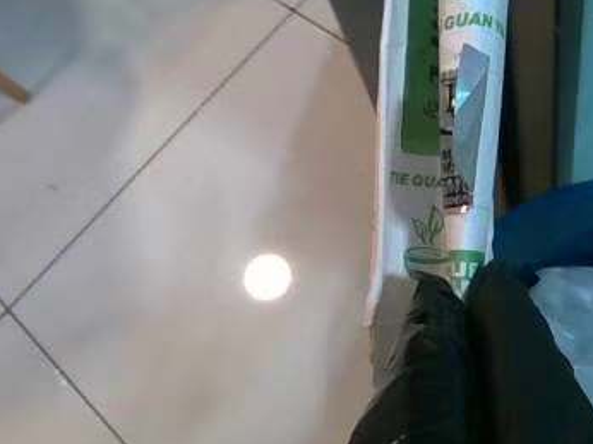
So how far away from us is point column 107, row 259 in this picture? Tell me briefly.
Point column 107, row 259 sits about 0.935 metres away.
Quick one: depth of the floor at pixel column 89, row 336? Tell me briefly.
The floor at pixel column 89, row 336 sits about 0.900 metres away.
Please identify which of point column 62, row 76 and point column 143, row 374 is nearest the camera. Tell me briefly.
It looks like point column 143, row 374 is nearer.
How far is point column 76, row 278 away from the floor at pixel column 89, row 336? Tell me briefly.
Just about 0.083 metres.
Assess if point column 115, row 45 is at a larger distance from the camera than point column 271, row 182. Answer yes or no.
Yes
